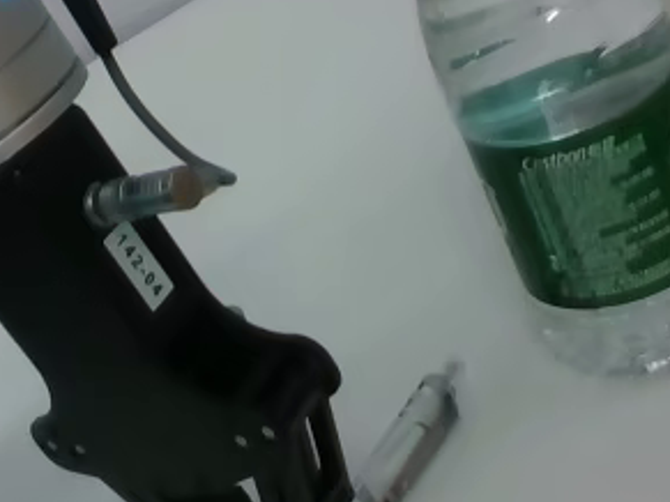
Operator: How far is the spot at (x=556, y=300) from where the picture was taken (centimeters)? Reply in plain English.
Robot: Depth: 38.5 centimeters.
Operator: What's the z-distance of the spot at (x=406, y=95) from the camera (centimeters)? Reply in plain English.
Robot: Roughly 60.8 centimeters.
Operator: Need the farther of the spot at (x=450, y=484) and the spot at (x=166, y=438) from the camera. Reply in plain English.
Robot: Probably the spot at (x=450, y=484).
